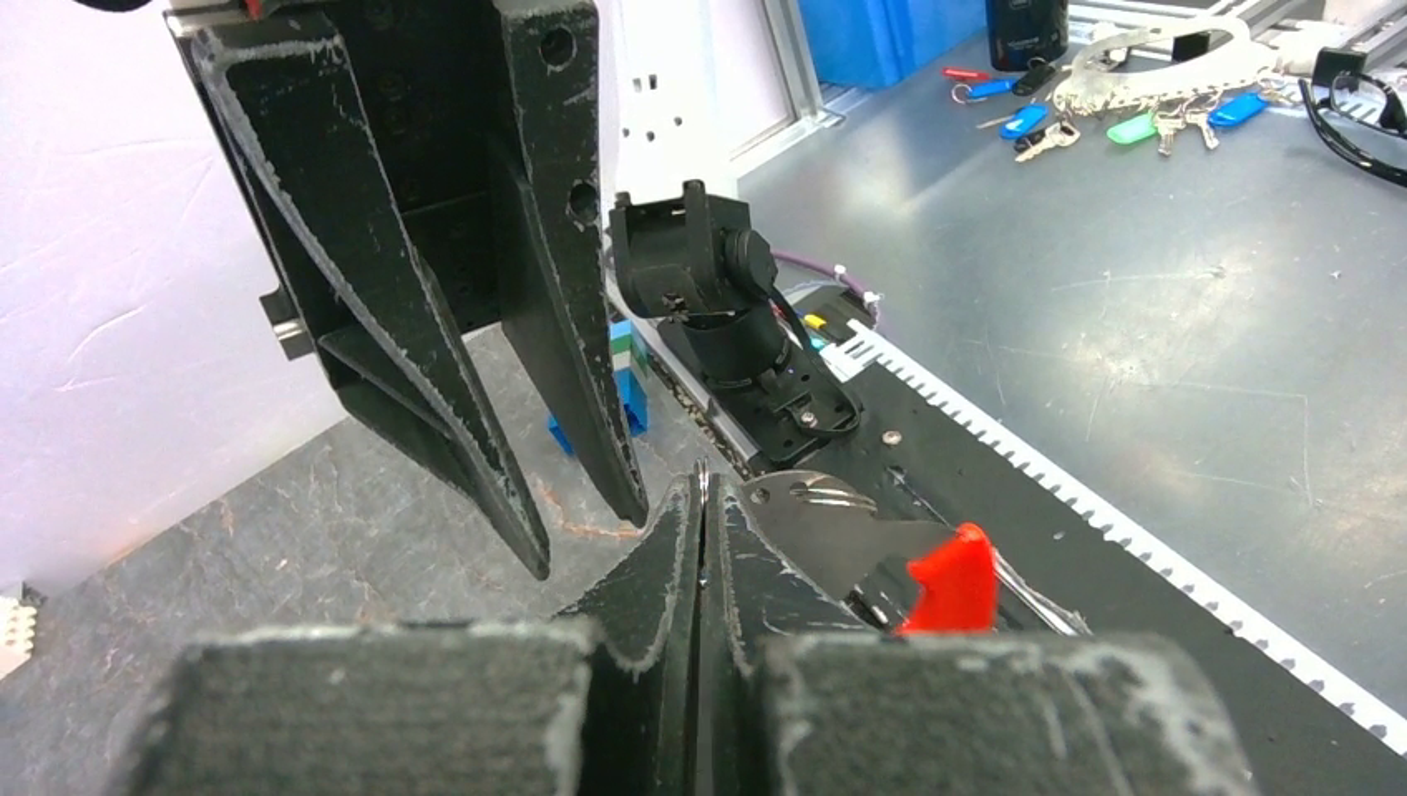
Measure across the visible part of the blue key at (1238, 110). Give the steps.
Physical size ≈ 4.3 cm
Edges: (1209, 125), (1262, 98)
Size in pixels = sqrt((1262 - 1209)^2 + (125 - 98)^2) = 59 px
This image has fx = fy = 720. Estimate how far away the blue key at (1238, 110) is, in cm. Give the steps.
Depth = focal length * physical size / size in pixels = 720 * 4.3 / 59 = 52.5 cm
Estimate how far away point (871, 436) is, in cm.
44.1
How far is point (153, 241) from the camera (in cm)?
57.6
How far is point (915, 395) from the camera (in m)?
0.451
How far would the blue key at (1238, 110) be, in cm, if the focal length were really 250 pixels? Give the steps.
Depth = focal length * physical size / size in pixels = 250 * 4.3 / 59 = 18.2 cm
